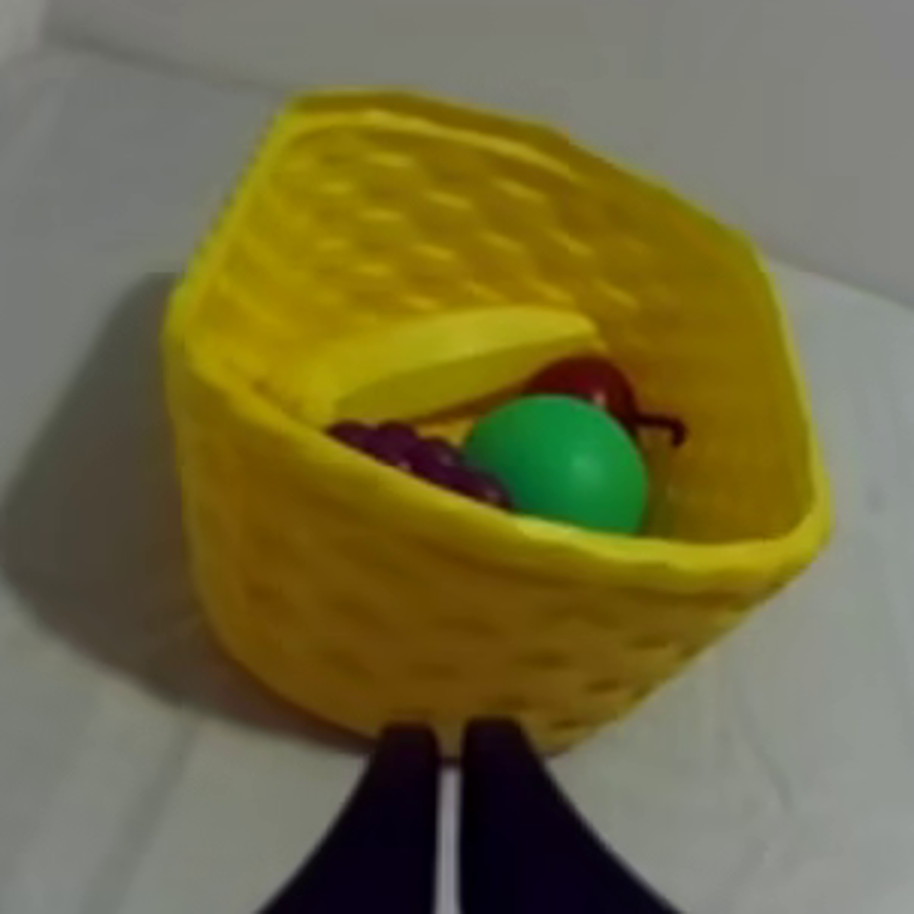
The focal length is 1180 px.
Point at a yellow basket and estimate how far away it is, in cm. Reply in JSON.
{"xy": [413, 606], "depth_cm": 26.8}
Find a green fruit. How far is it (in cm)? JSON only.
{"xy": [555, 449], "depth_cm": 35.6}
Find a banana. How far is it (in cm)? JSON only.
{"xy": [428, 364], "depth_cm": 43.3}
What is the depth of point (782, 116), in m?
0.576
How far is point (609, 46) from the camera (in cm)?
57.8
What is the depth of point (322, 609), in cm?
28.1
